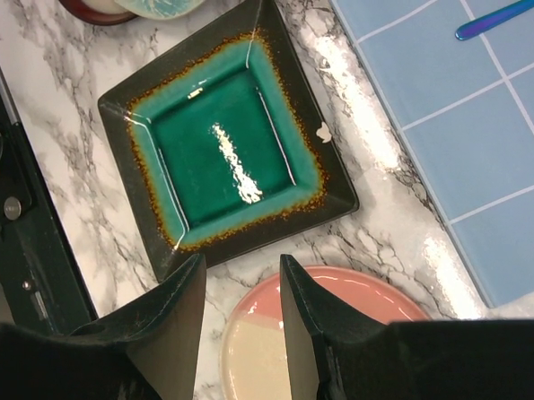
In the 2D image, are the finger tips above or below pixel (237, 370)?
above

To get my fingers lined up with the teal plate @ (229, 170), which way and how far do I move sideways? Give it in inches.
left by 0.7 in

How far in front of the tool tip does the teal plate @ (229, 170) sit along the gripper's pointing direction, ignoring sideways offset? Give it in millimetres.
167 mm

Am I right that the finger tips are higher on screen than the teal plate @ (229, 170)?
no

